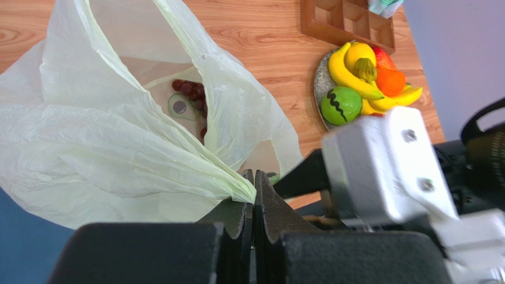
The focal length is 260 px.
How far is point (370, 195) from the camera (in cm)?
9.8
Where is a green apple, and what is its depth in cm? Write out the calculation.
Pixel: (341, 105)
Opposite edges: (321, 115), (360, 95)
Size in the image = sqrt((360 - 321)**2 + (115 - 95)**2) = 44 px
Actual size ~ 8.4 cm
Distance from the camera = focal length * actual size / size in the image = 260 * 8.4 / 44 = 49.6 cm
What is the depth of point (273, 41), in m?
0.556
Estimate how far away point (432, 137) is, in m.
0.736
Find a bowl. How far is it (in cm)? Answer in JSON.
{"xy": [317, 88], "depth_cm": 56.0}
